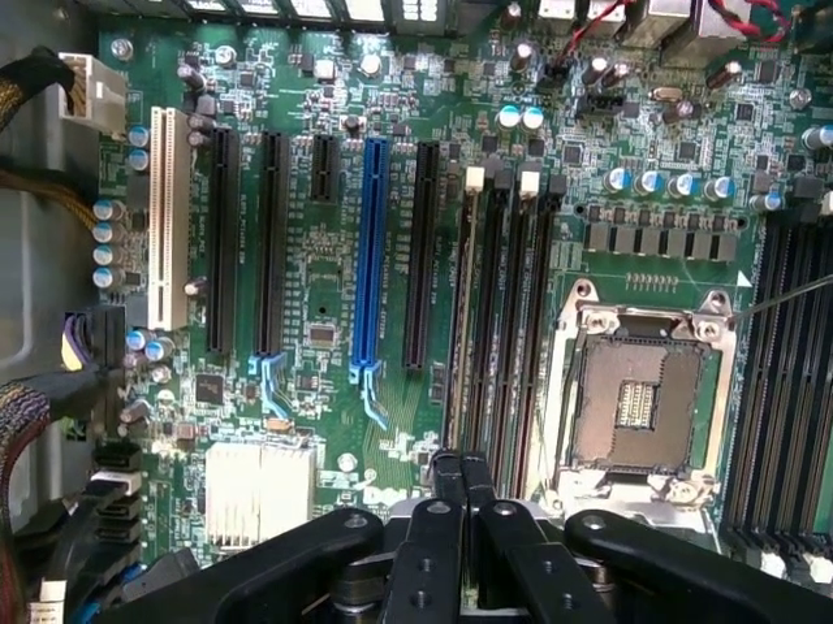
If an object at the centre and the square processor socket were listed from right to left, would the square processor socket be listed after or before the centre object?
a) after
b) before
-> b
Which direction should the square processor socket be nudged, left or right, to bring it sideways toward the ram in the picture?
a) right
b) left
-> b
